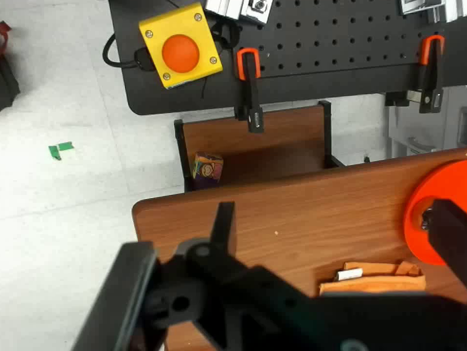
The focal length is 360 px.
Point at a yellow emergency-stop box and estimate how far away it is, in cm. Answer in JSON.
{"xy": [181, 29], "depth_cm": 39.6}
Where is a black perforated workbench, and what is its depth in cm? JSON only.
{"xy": [309, 85], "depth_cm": 50.3}
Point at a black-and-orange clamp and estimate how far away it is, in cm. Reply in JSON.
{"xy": [250, 88], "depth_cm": 46.4}
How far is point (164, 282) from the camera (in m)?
0.108
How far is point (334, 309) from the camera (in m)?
0.083
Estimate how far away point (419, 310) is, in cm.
9.2
